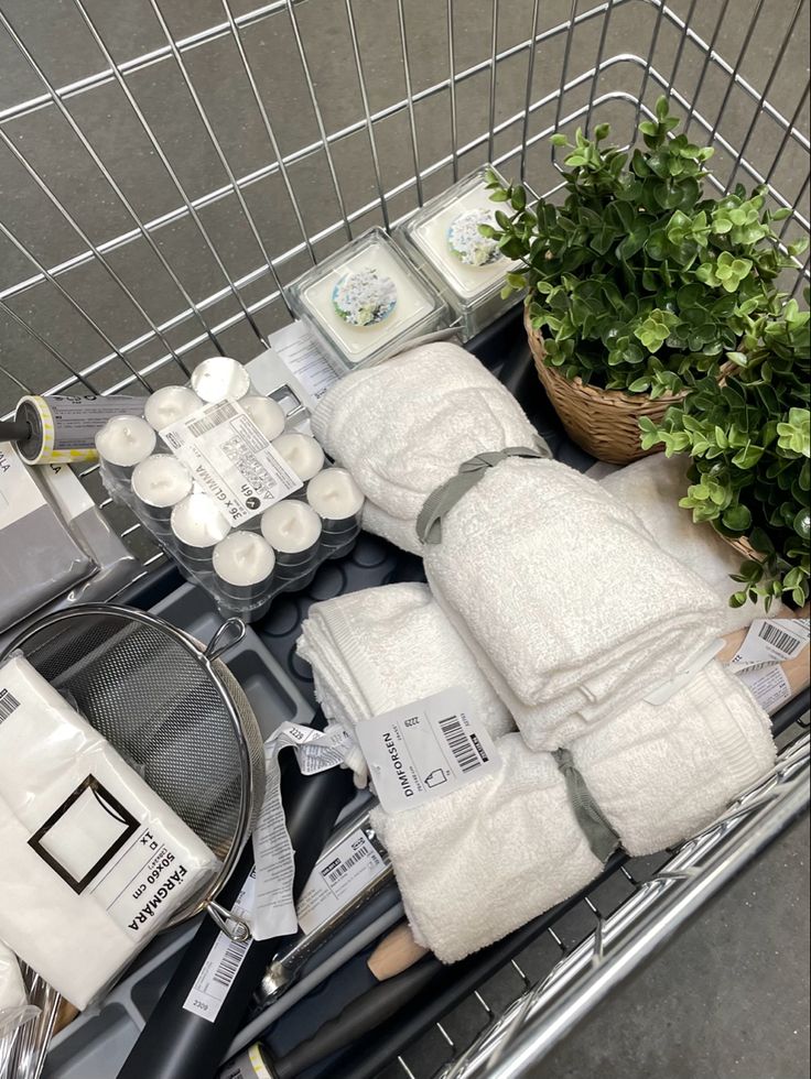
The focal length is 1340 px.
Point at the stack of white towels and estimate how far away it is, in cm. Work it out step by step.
Position in the image: (523, 652)
Edge pixels: (409, 352), (598, 872)
Size in pixels = √((598 − 409)² + (872 − 352)²) = 553 px
Actual size ≈ 29.2 cm
Distance = focal length × actual size ÷ size in pixels = 1340 × 29.2 ÷ 553 = 70.8 cm
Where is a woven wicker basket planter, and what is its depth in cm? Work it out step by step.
Position in the image: (598, 411)
Edge pixels: (523, 323), (657, 453)
Size in pixels = √((657 − 523)² + (453 − 323)²) = 187 px
Actual size ≈ 10.9 cm
Distance = focal length × actual size ÷ size in pixels = 1340 × 10.9 ÷ 187 = 78.1 cm
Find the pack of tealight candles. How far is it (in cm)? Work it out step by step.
Position in the image: (230, 487)
Edge pixels: (114, 416), (319, 564)
Size in pixels = √((319 − 114)² + (564 − 416)²) = 253 px
Actual size ≈ 14.9 cm
Distance = focal length × actual size ÷ size in pixels = 1340 × 14.9 ÷ 253 = 78.9 cm
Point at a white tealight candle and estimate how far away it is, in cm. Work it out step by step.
Position in the image: (161, 484)
Edge pixels: (152, 519), (169, 454)
Size in pixels = √((169 − 152)² + (519 − 454)²) = 67 px
Actual size ≈ 3.9 cm
Distance = focal length × actual size ÷ size in pixels = 1340 × 3.9 ÷ 67 = 78.0 cm
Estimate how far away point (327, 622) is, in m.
0.759
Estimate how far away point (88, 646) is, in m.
0.754
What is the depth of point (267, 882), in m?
0.750
